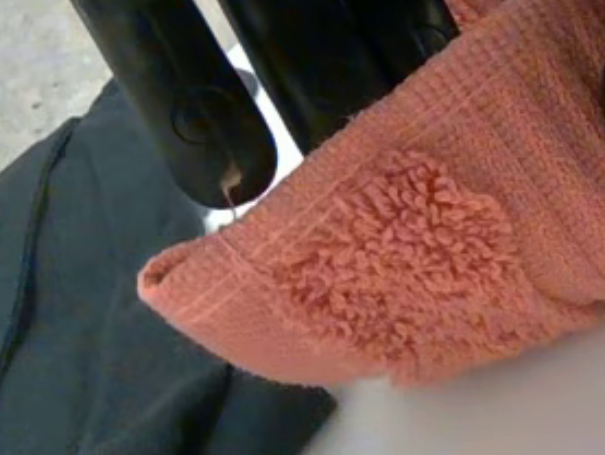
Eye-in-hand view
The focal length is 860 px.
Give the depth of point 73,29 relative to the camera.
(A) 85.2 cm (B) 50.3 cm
(B)
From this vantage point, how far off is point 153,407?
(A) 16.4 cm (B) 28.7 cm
(A)
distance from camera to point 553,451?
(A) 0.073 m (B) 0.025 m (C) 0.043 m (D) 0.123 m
(D)
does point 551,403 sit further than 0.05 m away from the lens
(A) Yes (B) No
(A)
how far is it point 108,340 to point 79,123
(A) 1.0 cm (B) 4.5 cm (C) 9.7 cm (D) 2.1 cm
(C)
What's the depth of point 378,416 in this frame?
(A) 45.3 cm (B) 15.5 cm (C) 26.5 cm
(B)
